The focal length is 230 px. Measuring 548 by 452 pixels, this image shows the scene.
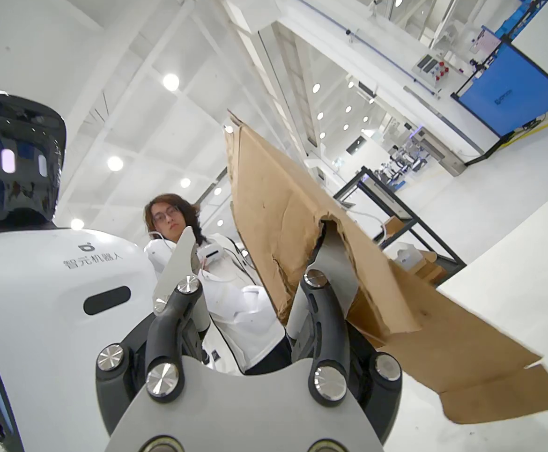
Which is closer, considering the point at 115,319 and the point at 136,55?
the point at 115,319

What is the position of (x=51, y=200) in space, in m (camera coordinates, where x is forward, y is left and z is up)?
(0.356, 0.395, 0.044)

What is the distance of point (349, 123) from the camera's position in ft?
17.932

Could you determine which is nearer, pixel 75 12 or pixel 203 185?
pixel 75 12

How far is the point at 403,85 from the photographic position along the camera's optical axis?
10.233 feet

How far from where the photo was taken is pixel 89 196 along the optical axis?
10.819 ft

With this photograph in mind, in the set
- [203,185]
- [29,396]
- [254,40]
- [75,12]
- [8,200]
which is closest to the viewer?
[29,396]

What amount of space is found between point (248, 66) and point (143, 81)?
6.010 feet

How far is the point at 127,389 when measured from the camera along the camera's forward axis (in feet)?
0.189

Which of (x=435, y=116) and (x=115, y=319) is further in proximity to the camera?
(x=435, y=116)

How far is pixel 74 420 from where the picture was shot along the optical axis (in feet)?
0.642

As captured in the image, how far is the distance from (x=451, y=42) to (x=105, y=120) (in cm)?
540.1

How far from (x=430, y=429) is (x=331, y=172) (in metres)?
5.624

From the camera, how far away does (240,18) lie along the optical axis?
2728 millimetres

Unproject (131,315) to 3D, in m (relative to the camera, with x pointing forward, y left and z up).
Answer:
(0.291, 0.199, -0.124)

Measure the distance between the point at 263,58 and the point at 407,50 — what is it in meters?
2.069

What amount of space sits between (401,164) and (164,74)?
4.558 m

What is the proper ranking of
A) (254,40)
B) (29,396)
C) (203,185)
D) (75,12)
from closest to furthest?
(29,396) → (75,12) → (254,40) → (203,185)

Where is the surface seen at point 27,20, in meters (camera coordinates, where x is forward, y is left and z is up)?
(1.670, 2.321, 1.966)

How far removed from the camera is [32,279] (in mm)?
215

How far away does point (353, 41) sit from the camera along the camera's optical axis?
9.709 ft

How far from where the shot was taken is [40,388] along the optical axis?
18.8 cm

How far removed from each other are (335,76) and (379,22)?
1.707m
